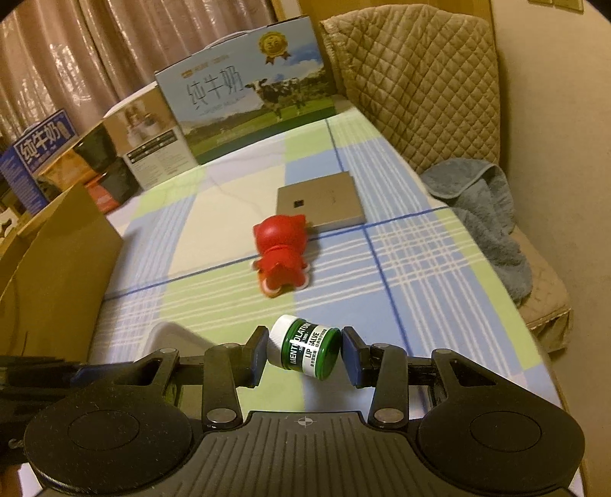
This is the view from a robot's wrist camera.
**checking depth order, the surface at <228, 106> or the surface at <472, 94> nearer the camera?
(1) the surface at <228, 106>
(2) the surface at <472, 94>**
1

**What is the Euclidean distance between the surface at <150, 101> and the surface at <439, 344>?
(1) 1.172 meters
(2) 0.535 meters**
2

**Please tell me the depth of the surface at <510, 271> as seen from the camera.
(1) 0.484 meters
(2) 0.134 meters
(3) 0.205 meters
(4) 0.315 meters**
1

